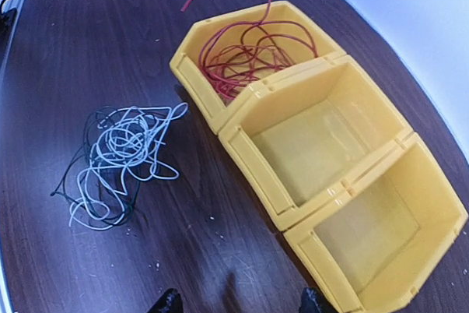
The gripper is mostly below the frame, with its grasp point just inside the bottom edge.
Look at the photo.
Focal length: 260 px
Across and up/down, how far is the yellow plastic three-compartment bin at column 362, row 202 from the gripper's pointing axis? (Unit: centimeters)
right: 14.8 centimeters / down: 7.4 centimeters
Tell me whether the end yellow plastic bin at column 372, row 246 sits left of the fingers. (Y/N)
N
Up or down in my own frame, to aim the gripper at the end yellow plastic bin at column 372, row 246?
down
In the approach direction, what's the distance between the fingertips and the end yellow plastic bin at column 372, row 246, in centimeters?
~14.5 centimeters
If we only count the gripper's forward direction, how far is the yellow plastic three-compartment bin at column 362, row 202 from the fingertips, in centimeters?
~18.4 centimeters
